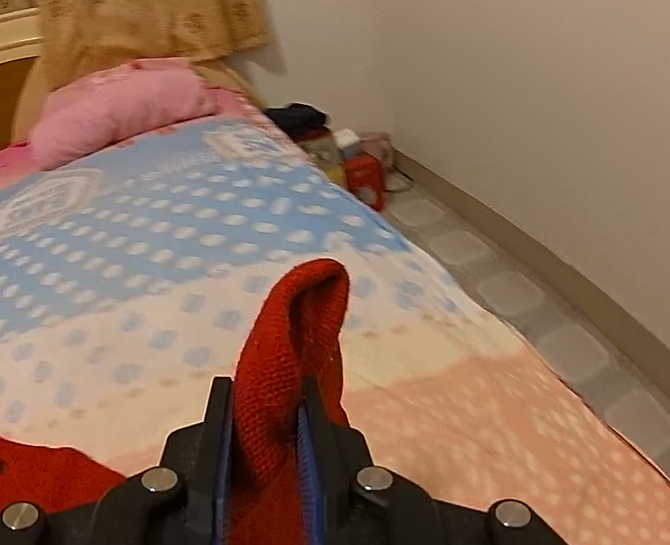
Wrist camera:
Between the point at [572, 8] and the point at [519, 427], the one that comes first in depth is the point at [519, 427].
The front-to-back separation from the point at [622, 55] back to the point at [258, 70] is 0.879 m.
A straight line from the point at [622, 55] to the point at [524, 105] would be 0.413 m long.
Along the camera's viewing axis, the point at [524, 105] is 1.217 m out.
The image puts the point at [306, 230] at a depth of 0.628 m.
